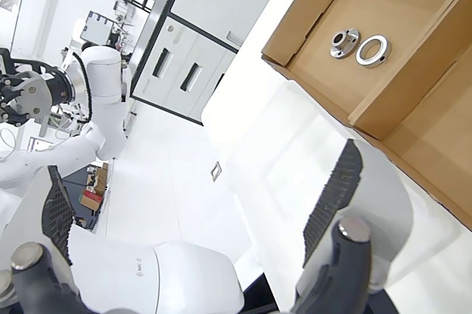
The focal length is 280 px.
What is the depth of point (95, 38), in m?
5.216
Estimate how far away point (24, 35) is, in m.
5.778
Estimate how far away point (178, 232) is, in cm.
250.2
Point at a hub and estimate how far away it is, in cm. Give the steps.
Pixel: (345, 43)
Edges: (331, 55), (357, 30)
Span in pixels = √((357 - 331)² + (55 - 30)²) = 36 px
Actual span ≈ 5.9 cm
Distance = focal length × actual span / span in pixels = 280 × 5.9 / 36 = 45.9 cm
